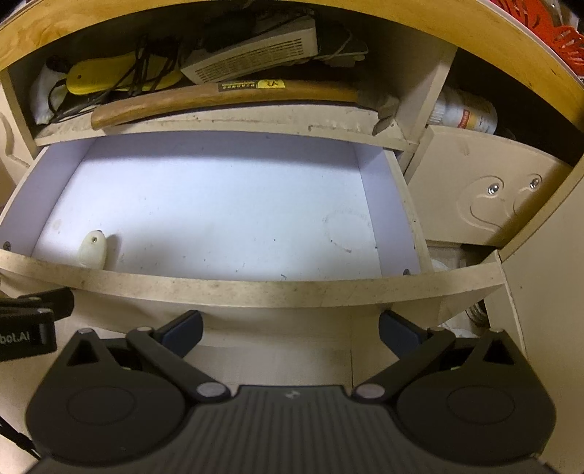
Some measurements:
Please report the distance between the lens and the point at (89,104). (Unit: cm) 22.2
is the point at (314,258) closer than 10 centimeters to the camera no
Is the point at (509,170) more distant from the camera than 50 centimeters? no
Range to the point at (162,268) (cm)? 23.6
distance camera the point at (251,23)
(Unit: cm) 21.3
